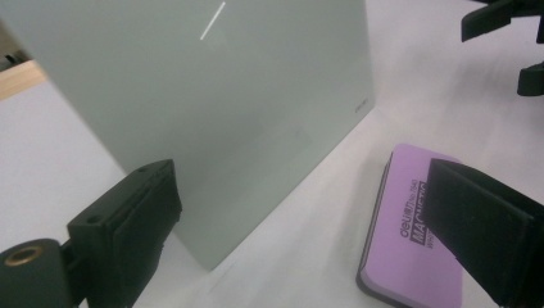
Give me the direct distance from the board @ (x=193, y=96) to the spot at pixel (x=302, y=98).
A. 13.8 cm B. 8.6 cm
B

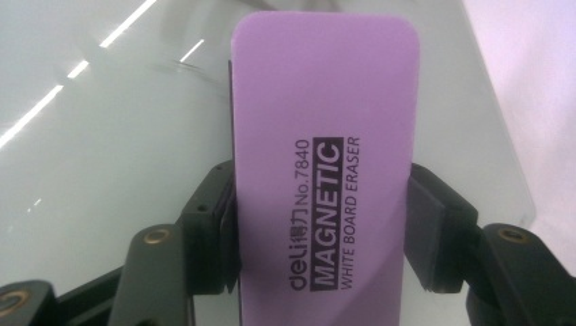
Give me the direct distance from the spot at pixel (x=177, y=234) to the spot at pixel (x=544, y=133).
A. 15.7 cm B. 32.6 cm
B

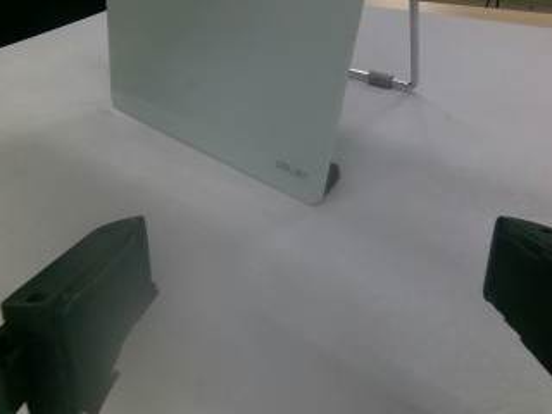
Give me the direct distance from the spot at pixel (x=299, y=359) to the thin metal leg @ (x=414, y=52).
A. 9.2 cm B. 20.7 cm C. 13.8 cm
B

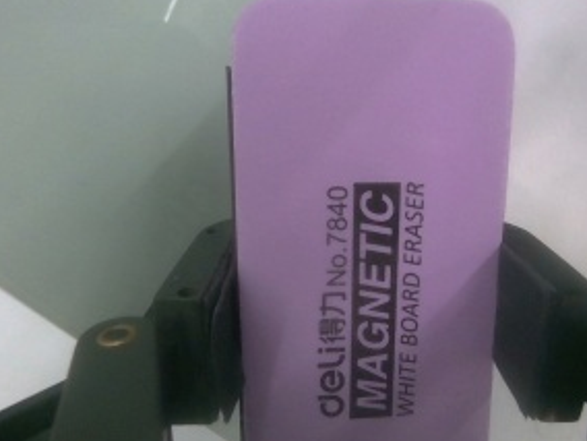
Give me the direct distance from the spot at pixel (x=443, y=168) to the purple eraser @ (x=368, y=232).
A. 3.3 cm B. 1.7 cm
B

